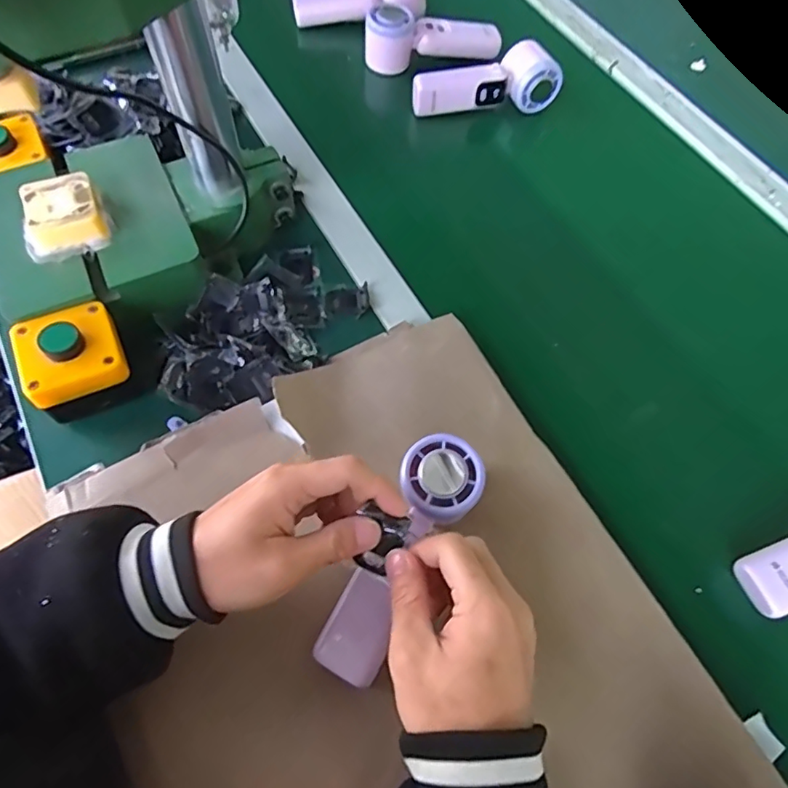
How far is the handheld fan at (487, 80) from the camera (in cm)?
61.5
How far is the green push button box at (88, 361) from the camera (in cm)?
42.3
